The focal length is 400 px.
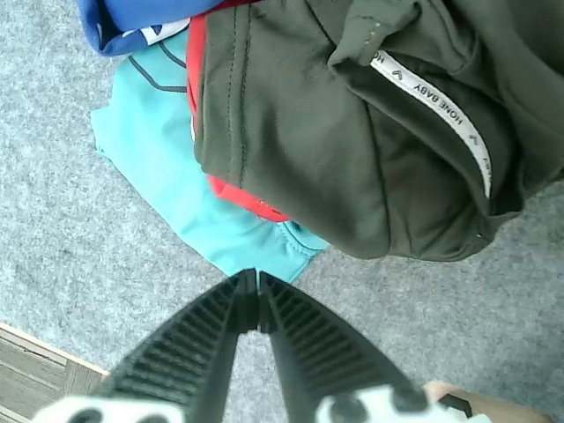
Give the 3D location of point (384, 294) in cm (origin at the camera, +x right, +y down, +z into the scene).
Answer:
(6.6, 5.2, 25.2)

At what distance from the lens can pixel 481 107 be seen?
176mm

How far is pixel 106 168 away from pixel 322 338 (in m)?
0.237

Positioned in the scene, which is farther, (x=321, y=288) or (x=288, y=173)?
(x=321, y=288)

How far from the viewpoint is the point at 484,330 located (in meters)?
0.240

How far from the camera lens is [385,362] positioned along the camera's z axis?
8.8cm

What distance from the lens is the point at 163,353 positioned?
0.092m

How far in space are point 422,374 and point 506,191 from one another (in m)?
0.131

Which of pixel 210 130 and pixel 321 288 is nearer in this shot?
pixel 210 130

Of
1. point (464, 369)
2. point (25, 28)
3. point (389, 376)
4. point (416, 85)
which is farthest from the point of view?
point (25, 28)

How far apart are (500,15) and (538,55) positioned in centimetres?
2.6

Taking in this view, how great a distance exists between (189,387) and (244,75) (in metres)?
0.129

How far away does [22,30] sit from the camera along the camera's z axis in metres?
0.282

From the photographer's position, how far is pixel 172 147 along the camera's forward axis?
225 millimetres

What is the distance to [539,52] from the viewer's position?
0.506ft

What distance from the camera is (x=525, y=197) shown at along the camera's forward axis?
0.567 ft

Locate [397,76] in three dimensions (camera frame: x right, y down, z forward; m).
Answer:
(0.052, -0.061, 0.177)

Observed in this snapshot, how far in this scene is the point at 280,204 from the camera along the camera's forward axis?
173mm

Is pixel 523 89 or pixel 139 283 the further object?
pixel 139 283

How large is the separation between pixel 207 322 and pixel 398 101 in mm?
128

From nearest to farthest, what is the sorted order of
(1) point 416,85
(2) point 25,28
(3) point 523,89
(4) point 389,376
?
(4) point 389,376 → (3) point 523,89 → (1) point 416,85 → (2) point 25,28

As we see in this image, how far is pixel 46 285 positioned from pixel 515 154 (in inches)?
12.57

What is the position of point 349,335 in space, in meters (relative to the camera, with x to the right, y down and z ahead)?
(0.017, 0.030, 0.098)
